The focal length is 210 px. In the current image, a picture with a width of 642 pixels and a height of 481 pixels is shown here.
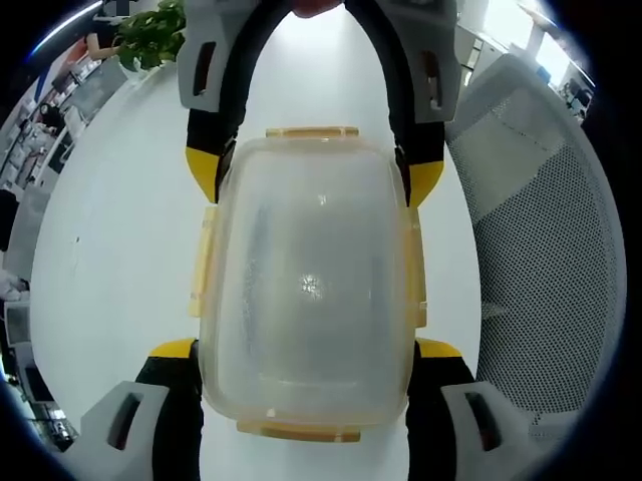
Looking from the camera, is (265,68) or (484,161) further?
(265,68)

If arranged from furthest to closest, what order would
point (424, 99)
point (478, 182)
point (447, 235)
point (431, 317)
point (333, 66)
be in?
point (333, 66)
point (478, 182)
point (447, 235)
point (431, 317)
point (424, 99)

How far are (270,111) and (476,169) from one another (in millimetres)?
274

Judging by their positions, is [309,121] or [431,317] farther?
[309,121]

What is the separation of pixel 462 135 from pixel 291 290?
11.30 inches

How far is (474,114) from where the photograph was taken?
0.176 m

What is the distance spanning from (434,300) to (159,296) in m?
0.256

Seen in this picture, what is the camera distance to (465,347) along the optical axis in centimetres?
13.7

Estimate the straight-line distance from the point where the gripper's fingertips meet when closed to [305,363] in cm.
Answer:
4.7

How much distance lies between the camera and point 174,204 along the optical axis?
19.8cm

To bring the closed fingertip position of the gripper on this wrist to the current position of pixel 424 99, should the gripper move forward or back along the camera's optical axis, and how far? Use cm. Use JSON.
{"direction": "back", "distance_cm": 5.6}

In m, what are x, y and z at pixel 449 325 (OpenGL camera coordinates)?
(0.116, -0.071, -0.146)

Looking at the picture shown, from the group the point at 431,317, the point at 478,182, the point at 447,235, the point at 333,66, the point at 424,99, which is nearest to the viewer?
the point at 424,99

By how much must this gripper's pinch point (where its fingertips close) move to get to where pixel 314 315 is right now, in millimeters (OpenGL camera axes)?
(2, -4, -29)

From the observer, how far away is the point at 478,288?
153mm

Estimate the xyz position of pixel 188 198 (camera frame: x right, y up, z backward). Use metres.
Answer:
(-0.138, 0.048, -0.198)

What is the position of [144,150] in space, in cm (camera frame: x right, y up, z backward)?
(-28.2, 15.3, -24.1)

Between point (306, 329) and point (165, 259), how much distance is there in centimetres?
15.8

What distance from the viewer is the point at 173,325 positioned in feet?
0.515

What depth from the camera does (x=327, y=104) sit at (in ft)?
0.763

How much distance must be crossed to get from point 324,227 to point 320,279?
4.0 centimetres

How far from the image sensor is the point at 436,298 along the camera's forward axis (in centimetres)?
15.4

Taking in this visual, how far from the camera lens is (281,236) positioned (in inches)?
6.55

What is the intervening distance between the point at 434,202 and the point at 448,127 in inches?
5.83

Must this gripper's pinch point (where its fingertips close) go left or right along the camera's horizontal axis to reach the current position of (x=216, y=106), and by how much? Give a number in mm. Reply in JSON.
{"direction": "left", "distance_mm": 44}

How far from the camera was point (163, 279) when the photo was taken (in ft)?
0.564

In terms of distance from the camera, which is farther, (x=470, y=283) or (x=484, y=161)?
(x=484, y=161)
